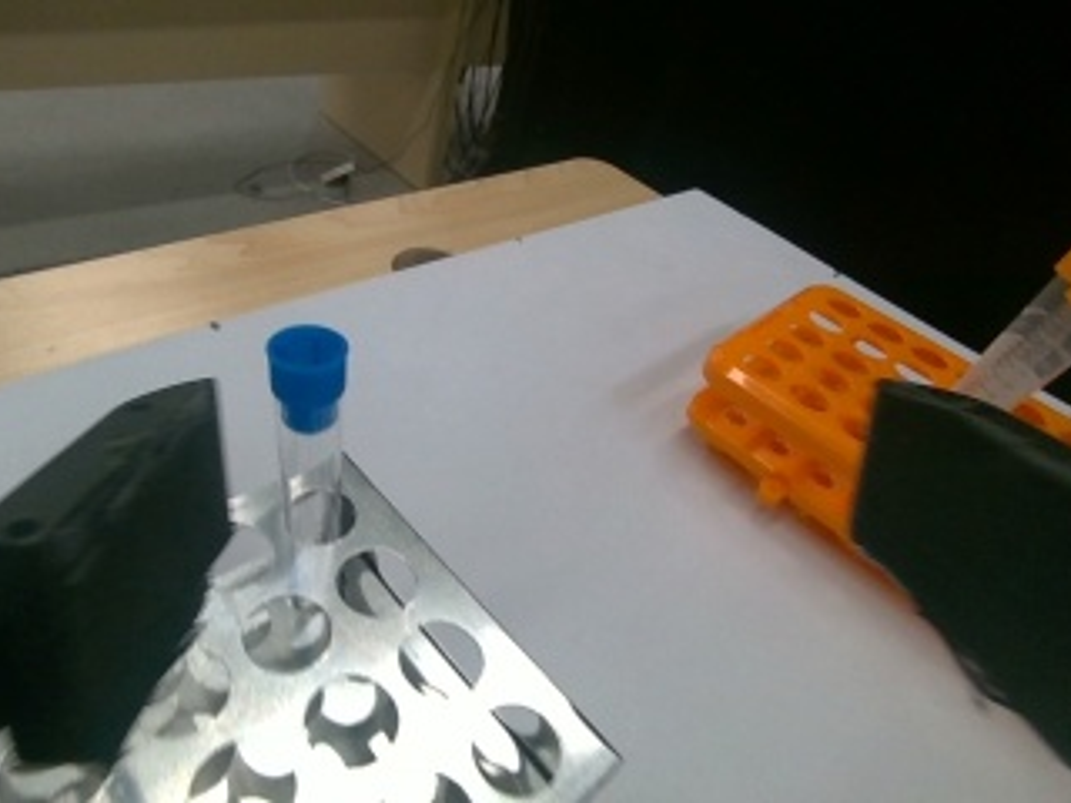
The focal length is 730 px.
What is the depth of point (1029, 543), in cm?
7.3
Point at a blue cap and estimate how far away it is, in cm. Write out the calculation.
Position in the image: (306, 346)
Edges: (307, 326), (307, 433)
Span in the image = 433 - 326 = 107 px
Actual span: about 2.3 cm
Distance from the camera = focal length * actual span / span in the image = 730 * 2.3 / 107 = 15.7 cm
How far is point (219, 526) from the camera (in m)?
0.09
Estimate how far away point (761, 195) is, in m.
1.18
